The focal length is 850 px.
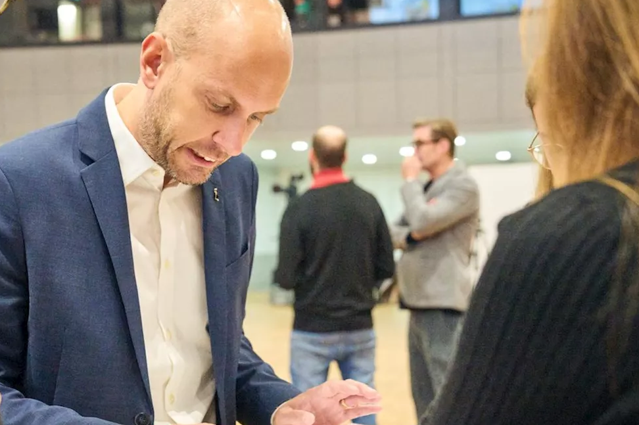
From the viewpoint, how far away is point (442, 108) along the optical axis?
39.4 feet

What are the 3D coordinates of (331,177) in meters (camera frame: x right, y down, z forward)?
(0.07, -0.20, 4.93)

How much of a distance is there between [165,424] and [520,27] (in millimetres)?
1184

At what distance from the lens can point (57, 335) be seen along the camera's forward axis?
165 centimetres

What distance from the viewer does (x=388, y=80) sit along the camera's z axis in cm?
1213

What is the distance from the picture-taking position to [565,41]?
3.13 feet

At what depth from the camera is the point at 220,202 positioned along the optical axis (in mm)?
2020

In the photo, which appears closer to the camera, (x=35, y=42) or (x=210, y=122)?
(x=210, y=122)

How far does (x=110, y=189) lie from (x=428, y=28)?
34.9 feet

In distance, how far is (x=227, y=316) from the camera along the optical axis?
1.91 m

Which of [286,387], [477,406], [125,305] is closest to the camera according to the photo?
[477,406]

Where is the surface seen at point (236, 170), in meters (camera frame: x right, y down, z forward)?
(-0.21, -0.11, 2.13)

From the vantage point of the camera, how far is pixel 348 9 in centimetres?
1226

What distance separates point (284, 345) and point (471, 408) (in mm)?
8421

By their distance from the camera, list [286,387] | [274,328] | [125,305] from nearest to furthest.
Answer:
1. [125,305]
2. [286,387]
3. [274,328]

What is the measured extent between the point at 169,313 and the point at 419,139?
3339 mm

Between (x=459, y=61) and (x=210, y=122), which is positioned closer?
(x=210, y=122)

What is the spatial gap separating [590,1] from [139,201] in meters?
1.20

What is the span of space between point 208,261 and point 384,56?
10509 mm

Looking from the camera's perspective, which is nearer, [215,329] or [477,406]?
[477,406]

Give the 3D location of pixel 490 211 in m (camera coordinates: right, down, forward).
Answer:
(1.67, 0.00, 8.33)

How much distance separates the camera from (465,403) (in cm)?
90

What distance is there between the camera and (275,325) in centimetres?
1125
